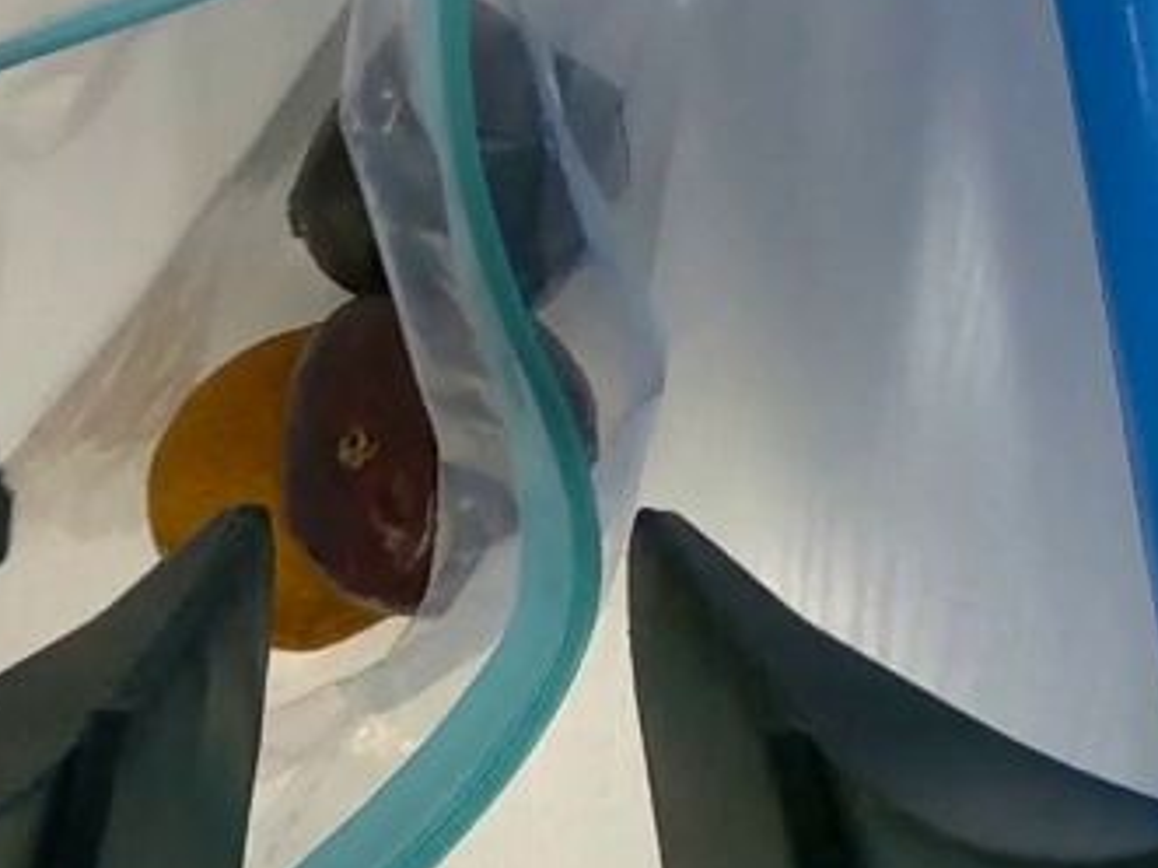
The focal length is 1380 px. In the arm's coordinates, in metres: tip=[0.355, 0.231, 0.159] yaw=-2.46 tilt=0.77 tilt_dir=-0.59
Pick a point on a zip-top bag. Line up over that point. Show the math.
Zip-top bag: pixel (617, 176)
Where the gripper would land: (640, 360)
Error right in the image ≈ -0.005 m
Error up in the image ≈ 0.038 m
Image right, in the arm's axes = (cos(yaw), sin(yaw)) = (cos(-2.46), sin(-2.46)) = (-0.777, -0.630)
Image up, in the arm's axes = (-sin(yaw), cos(yaw)) = (0.630, -0.777)
Move = error right × image right + error up × image up = -0.005 × (-0.777, -0.630) + 0.038 × (0.630, -0.777) = (0.028, -0.026) m
New position = tip + move = (0.355, 0.231) + (0.028, -0.026) = (0.383, 0.205) m
Distance to move = √(0.028² + (-0.026)²) = 0.038 m
Lined up before the move (within 0.02 m)? 0.038 ≥ 0.02, so no
